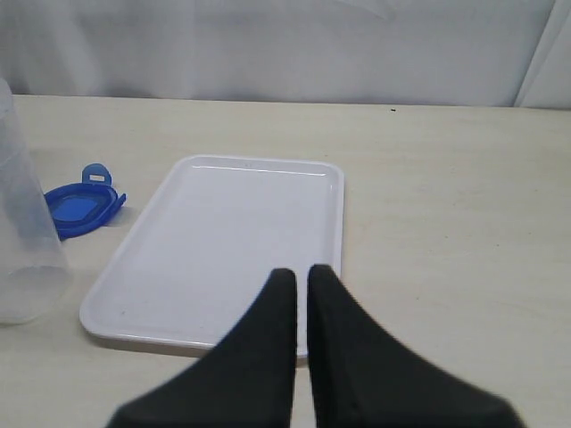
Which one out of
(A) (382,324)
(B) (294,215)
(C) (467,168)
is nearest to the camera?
(A) (382,324)

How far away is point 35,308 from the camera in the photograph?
1.169 feet

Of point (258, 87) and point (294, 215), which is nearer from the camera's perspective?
point (294, 215)

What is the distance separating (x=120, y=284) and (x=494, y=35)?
0.581 meters

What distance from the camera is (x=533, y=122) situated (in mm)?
649

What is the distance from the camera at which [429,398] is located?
0.056 meters

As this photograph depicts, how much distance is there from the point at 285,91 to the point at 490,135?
12.13 inches

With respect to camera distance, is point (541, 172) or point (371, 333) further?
point (541, 172)

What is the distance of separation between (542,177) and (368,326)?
1.749ft

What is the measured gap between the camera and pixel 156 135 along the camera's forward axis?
60.8 centimetres

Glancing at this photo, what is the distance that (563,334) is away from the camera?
343 mm

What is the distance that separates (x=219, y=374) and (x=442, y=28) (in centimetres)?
65.7

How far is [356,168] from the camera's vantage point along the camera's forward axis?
54.3 cm

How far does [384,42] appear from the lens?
25.19 inches

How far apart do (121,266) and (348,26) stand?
45.1cm

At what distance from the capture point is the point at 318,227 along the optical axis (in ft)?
1.469

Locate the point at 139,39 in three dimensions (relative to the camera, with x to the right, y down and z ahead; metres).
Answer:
(-0.216, -0.236, 0.660)

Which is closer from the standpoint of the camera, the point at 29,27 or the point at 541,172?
the point at 541,172

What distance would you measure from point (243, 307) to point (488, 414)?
32.4 centimetres

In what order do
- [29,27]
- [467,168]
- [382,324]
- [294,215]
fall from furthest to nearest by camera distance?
1. [29,27]
2. [467,168]
3. [294,215]
4. [382,324]

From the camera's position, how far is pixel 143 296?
0.372 m

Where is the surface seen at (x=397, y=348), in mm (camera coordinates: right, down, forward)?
(19, 26, 75)

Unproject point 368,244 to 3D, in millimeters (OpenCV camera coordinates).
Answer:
(81, 46, 427)
